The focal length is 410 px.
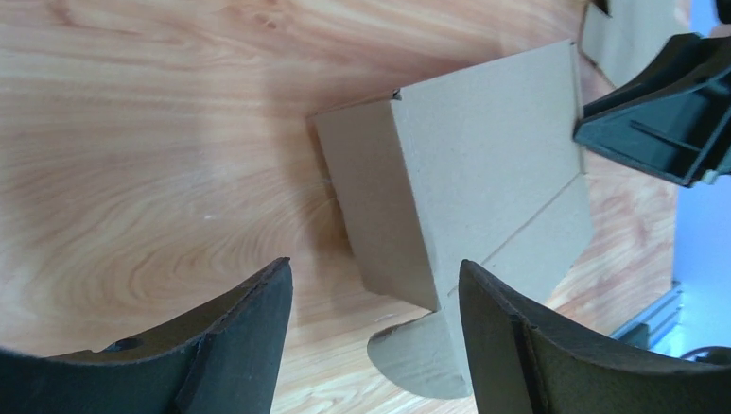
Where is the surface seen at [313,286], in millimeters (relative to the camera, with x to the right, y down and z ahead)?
(-26, 40, 204)

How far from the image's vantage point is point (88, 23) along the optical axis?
0.141m

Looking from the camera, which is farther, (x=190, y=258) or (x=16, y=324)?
(x=190, y=258)

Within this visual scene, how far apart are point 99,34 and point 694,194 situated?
2.679 feet

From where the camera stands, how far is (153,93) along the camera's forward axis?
0.508ft

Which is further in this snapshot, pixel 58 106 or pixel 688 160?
pixel 688 160

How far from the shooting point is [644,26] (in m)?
0.463

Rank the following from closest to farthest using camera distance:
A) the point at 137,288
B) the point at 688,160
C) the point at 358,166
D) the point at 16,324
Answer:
the point at 16,324 → the point at 137,288 → the point at 358,166 → the point at 688,160

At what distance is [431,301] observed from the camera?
0.175 metres

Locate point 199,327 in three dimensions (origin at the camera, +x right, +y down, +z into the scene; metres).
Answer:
(-0.034, 0.025, 0.083)

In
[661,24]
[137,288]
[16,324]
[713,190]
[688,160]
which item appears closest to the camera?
[16,324]

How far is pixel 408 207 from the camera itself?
0.545 feet

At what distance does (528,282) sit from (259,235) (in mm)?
147

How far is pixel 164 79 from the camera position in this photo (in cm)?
15.7

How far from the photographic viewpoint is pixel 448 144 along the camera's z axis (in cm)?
17.6

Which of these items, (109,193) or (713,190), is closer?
(109,193)

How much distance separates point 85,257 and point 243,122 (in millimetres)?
78

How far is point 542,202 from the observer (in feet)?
0.778

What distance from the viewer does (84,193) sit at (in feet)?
0.468

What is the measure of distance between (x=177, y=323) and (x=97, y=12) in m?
0.119

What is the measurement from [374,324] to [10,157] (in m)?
0.175

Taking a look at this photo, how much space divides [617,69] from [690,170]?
8.31 inches

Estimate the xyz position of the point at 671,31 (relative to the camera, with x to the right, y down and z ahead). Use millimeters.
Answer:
(401, -229, 523)
